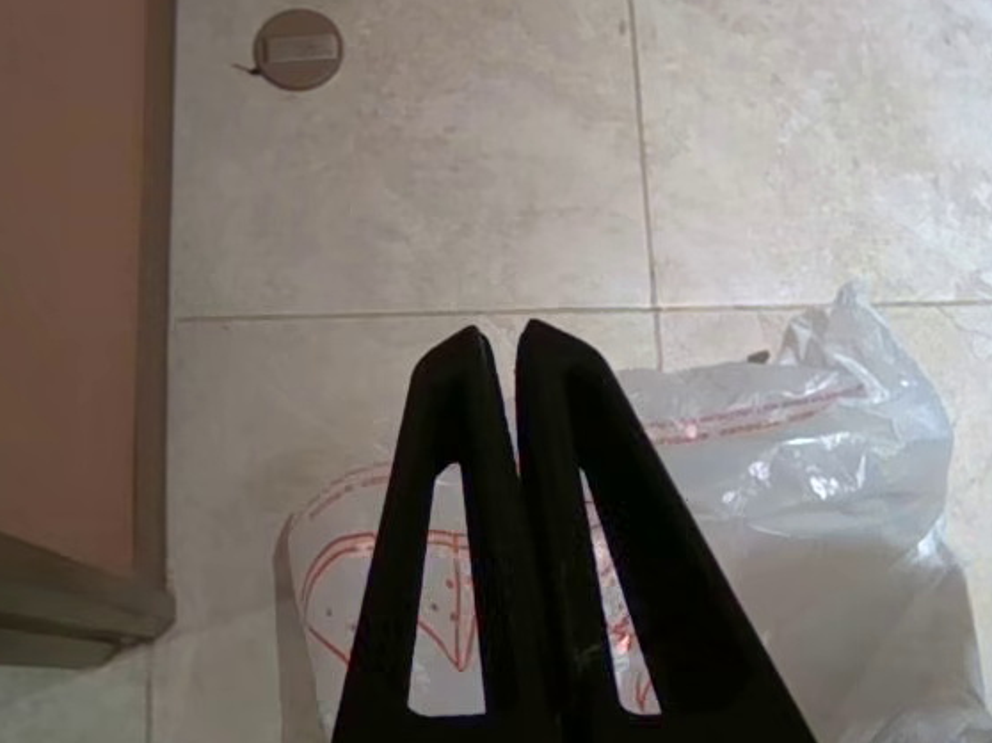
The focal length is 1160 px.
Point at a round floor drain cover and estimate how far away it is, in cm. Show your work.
Pixel: (296, 48)
Edge pixels: (255, 49), (342, 49)
Apparent span = 342 - 255 = 87 px
Physical span ~ 5.6 cm
Depth = focal length * physical span / apparent span = 1160 * 5.6 / 87 = 74.7 cm
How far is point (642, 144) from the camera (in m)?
0.732
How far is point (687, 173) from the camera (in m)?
0.727
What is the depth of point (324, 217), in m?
0.715
